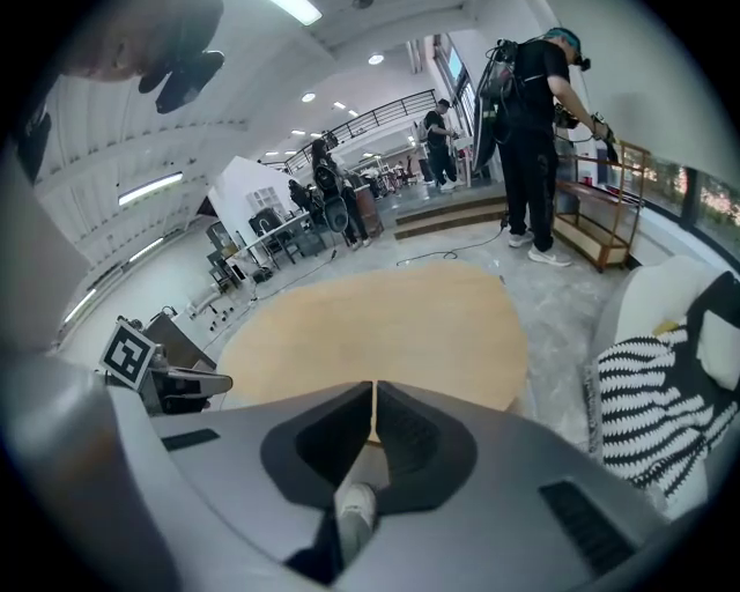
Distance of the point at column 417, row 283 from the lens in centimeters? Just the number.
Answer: 45.4
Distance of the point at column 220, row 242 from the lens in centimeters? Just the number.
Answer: 409.4
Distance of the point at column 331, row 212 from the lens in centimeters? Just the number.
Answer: 205.7
